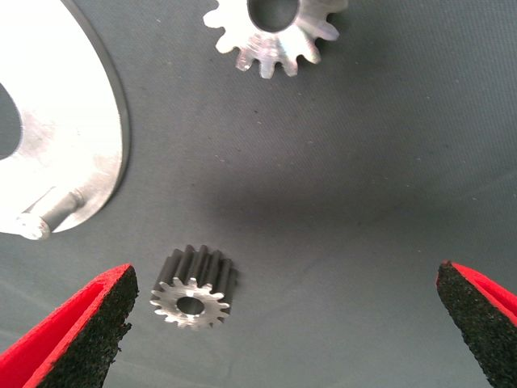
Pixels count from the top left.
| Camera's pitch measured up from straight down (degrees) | 32° |
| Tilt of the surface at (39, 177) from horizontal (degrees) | 1° |
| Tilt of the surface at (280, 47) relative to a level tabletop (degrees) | 7° |
